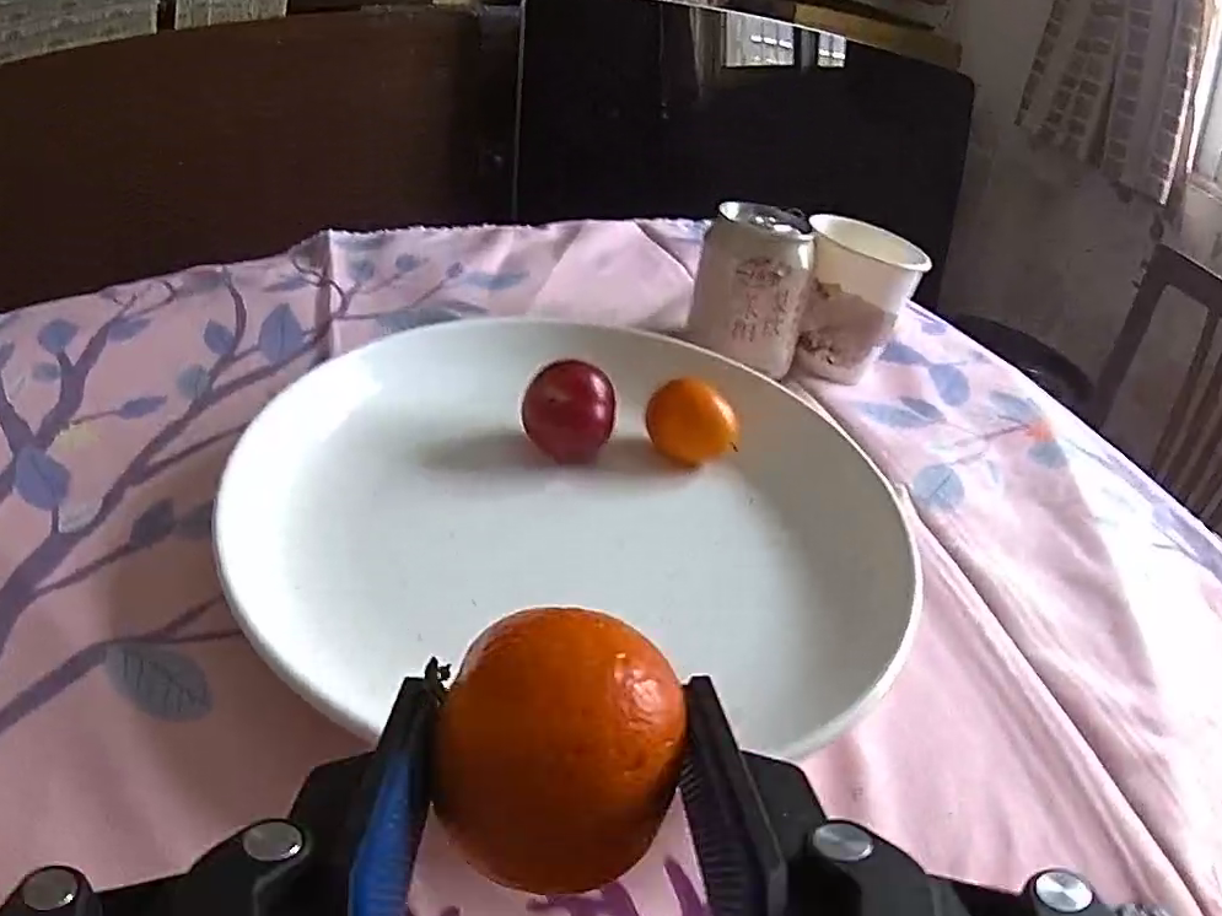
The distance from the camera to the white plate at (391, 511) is 29 cm.
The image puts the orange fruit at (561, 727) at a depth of 10 cm.
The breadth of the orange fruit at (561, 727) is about 4 cm.
